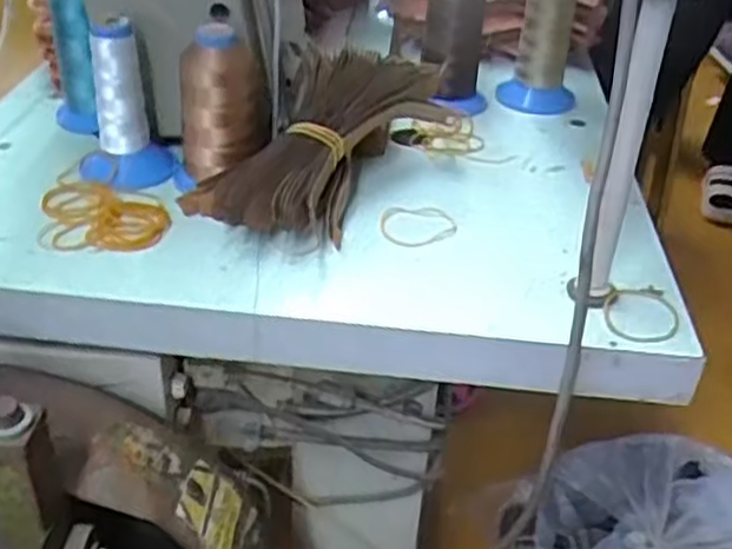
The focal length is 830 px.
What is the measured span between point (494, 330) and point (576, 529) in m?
0.605

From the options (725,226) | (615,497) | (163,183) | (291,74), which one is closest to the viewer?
(163,183)

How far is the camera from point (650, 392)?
18.97 inches

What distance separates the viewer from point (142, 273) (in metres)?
0.499

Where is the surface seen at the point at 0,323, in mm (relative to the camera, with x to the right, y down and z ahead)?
(-228, 31, 507)

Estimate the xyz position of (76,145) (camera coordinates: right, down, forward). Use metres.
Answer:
(-0.222, -0.099, 0.624)

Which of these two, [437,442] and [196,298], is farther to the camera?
[437,442]

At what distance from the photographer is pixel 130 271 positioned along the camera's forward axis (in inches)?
19.67

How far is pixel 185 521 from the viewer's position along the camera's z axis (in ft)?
1.557

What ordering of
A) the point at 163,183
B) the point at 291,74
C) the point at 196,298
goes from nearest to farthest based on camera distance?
the point at 196,298 → the point at 163,183 → the point at 291,74

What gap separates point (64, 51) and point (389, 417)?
0.385 meters

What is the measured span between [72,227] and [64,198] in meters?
0.043

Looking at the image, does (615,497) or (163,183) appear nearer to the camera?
(163,183)

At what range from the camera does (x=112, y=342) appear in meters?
0.505

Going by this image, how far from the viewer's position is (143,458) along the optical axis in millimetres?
478

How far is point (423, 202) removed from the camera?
1.944 feet

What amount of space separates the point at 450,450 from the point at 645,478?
25.9cm

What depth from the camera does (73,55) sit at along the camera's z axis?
0.628 metres

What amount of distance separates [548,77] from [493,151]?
14.0 cm

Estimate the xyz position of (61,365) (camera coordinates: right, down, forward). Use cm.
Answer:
(-19.9, 6.0, 53.1)

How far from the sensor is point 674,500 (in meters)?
1.037

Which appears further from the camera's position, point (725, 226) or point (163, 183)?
point (725, 226)

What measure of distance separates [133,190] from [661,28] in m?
0.354
